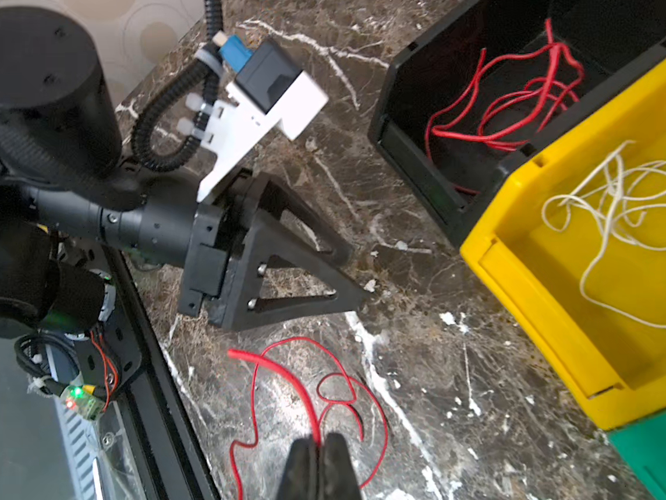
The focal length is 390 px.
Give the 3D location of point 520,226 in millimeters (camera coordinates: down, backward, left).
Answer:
(-15, -264, -124)

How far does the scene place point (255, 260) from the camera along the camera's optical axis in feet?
0.688

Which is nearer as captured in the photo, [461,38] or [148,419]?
[461,38]

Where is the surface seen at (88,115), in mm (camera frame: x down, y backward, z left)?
(-56, -168, 109)

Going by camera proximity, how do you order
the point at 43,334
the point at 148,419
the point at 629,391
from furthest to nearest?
1. the point at 43,334
2. the point at 148,419
3. the point at 629,391

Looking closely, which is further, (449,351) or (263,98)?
(449,351)

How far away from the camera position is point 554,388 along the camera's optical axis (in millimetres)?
253

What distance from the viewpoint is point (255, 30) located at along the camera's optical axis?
0.472m

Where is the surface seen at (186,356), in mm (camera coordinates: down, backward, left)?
(92, -362, 137)

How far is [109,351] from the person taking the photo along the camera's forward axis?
0.381m

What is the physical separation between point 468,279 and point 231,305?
6.79 inches

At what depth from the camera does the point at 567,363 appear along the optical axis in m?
0.224

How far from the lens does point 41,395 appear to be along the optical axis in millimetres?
406

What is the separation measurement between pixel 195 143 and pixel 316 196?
0.153 m

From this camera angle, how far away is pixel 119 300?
399 mm

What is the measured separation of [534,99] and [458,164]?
0.241 ft

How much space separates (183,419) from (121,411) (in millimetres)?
73

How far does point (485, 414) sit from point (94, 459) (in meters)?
0.341

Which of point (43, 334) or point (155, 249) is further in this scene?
point (43, 334)

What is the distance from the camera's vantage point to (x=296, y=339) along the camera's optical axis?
326mm

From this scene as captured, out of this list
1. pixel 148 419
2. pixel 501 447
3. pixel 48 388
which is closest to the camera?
pixel 501 447

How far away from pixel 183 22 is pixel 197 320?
0.449 m

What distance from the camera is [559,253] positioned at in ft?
0.890
